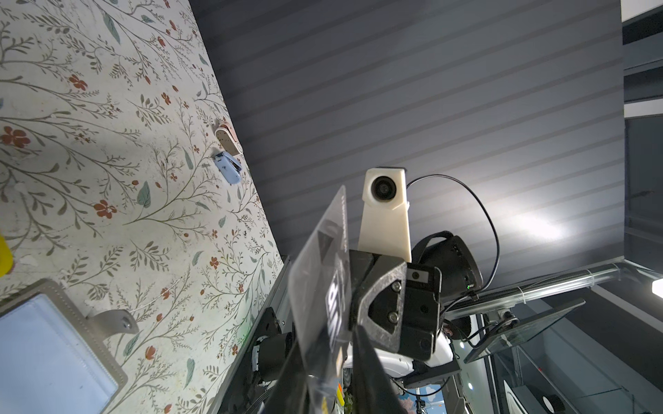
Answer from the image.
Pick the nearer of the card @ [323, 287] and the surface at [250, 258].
the card @ [323, 287]
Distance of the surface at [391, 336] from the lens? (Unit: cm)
16.7 centimetres
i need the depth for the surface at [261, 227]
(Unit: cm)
57.3 centimetres
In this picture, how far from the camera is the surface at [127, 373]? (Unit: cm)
21.3 centimetres
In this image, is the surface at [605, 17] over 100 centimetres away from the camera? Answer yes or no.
no
